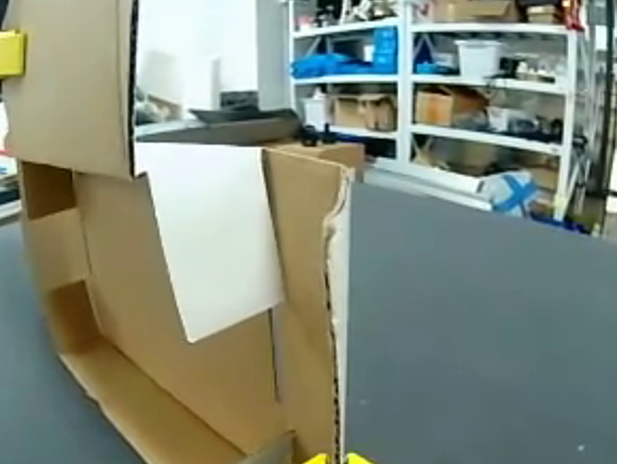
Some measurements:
As for pixel (258, 43) and pixel (203, 177), the farther away is pixel (258, 43).
The depth of pixel (192, 399) is 0.21 metres.
Along the camera's viewing axis, pixel (118, 426) is 0.20 metres out.
Between pixel (371, 169) and pixel (573, 362), the one closer to the camera is pixel (573, 362).
Pixel (524, 173) and pixel (118, 426) are 2.60 metres apart.
A string stretched from pixel (192, 399) to pixel (573, 362) would measure 0.23 metres.
